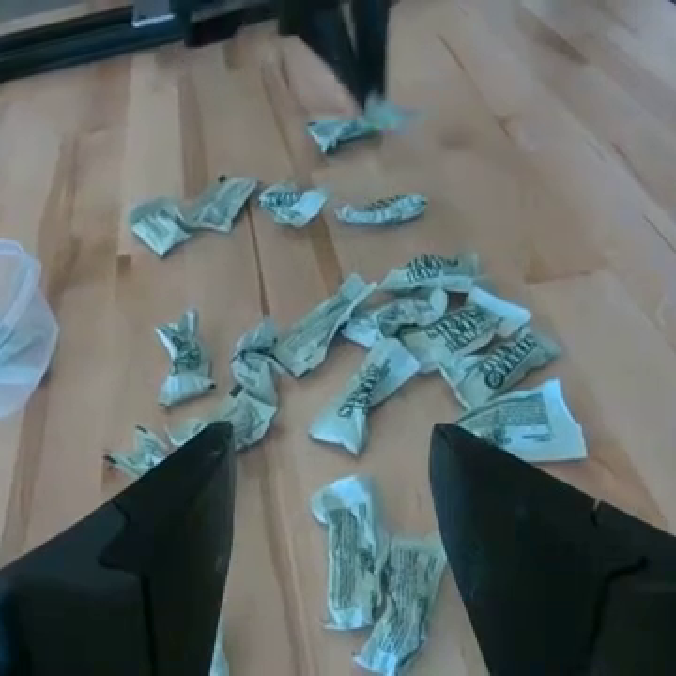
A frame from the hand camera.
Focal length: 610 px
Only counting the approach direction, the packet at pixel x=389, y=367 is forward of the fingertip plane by 16 centimeters.
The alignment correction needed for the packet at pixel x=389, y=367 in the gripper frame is 4 centimeters to the right and 5 centimeters down.
